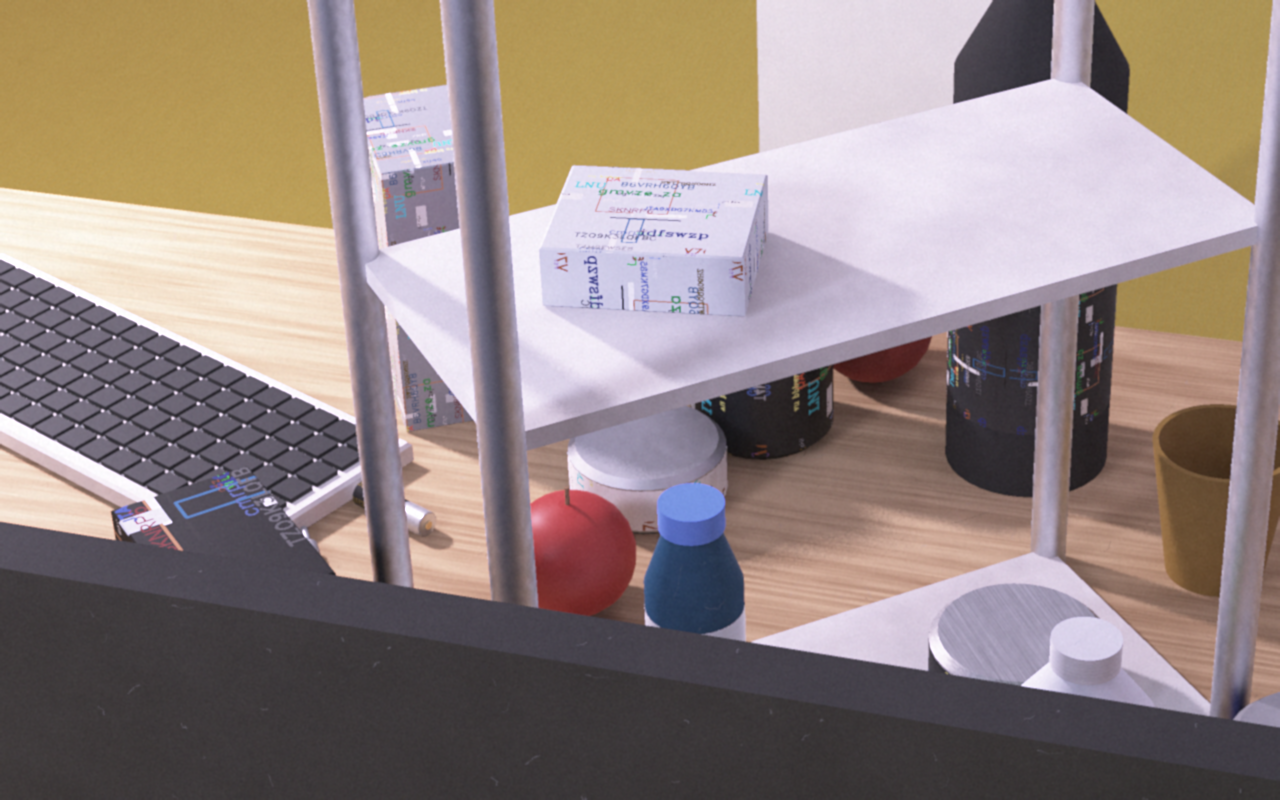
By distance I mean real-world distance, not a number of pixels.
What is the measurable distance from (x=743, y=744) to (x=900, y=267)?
1.534 feet

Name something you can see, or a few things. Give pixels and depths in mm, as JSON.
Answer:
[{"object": "can", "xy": [649, 462], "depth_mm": 1466}]

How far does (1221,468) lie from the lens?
1.426 meters

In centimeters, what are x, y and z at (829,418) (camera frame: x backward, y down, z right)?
(-153.5, 1.0, 10.5)

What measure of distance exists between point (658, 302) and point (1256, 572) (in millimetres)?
324

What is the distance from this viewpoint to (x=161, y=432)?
60.77 inches

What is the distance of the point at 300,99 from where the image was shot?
13.354 feet

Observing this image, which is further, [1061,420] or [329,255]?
[329,255]

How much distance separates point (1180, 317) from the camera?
3.452 meters

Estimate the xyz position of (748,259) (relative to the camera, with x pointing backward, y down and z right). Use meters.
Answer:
(-1.113, -0.056, 0.043)

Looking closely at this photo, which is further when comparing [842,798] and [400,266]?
[400,266]

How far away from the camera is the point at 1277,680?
1347 mm

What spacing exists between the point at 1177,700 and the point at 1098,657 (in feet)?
0.618

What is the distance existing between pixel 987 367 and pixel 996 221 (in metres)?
0.288

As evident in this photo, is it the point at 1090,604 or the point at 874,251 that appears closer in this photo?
the point at 874,251

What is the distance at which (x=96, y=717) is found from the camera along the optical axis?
30.45 inches

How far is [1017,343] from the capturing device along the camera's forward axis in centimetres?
143.6

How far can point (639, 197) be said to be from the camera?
3.757 feet
